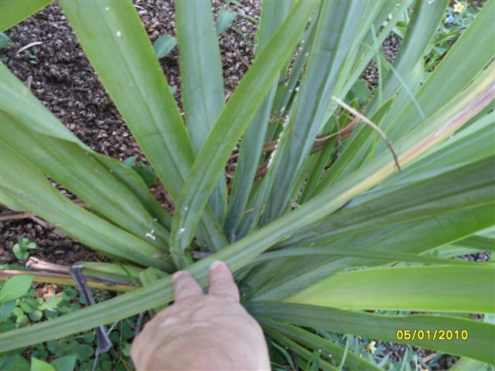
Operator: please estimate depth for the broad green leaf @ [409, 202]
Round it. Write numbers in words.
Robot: twenty-one inches
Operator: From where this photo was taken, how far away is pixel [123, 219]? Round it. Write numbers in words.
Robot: twenty-seven inches
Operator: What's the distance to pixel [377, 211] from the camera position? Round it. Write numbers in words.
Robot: twenty-two inches
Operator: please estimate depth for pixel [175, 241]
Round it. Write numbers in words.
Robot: twenty-six inches
